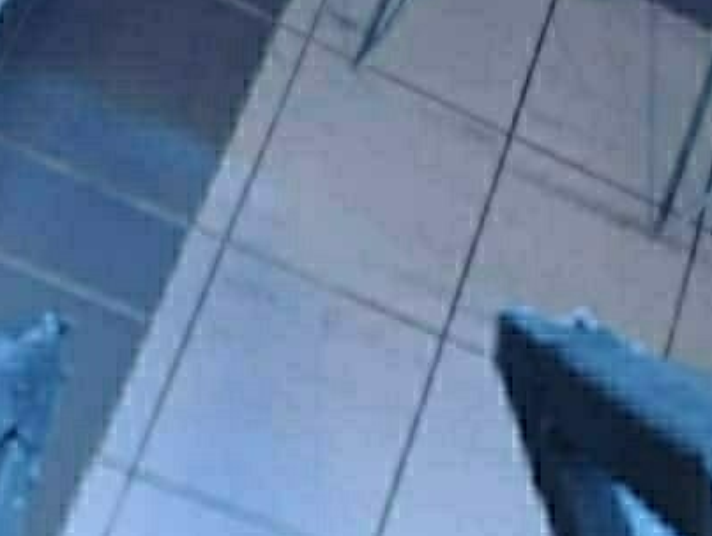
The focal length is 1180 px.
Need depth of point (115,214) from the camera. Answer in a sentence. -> The distance between the camera and point (115,214) comes out to 127 cm.
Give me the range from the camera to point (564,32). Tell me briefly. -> The distance between the lens and point (564,32) is 149 cm.
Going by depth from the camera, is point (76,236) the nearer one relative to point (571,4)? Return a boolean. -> true
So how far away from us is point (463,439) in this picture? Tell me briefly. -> Point (463,439) has a depth from the camera of 133 cm.
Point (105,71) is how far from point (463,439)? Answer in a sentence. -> The real-world distance between point (463,439) and point (105,71) is approximately 58 cm.
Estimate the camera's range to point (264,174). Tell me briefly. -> The range from the camera to point (264,174) is 133 cm.
